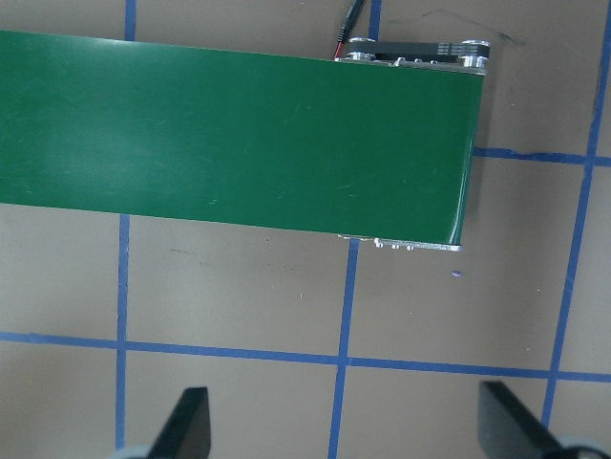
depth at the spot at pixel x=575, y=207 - 47 centimeters.
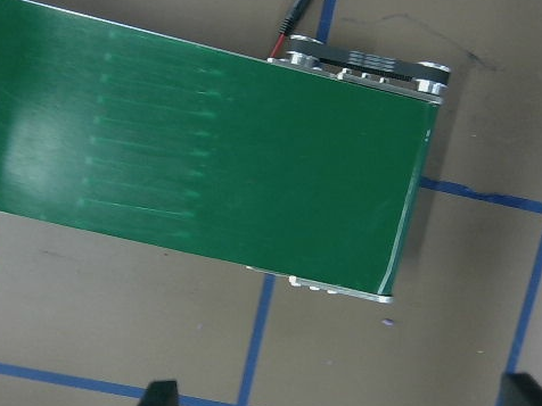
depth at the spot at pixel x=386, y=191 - 39 centimeters.
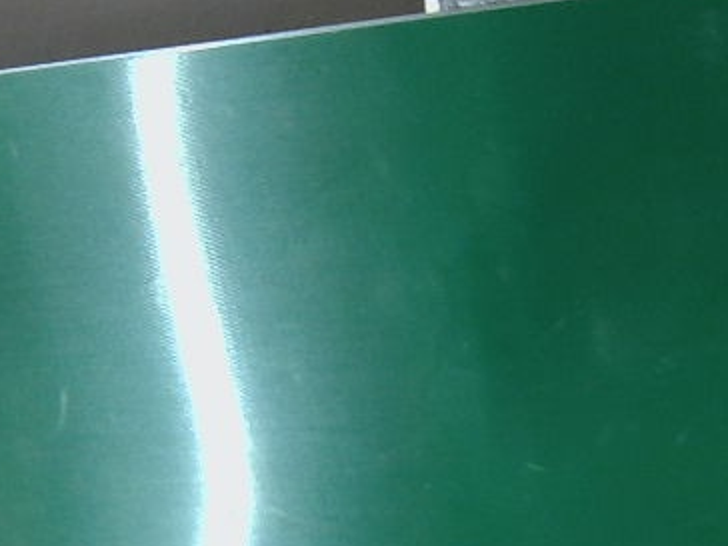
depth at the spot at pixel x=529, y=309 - 20 centimeters.
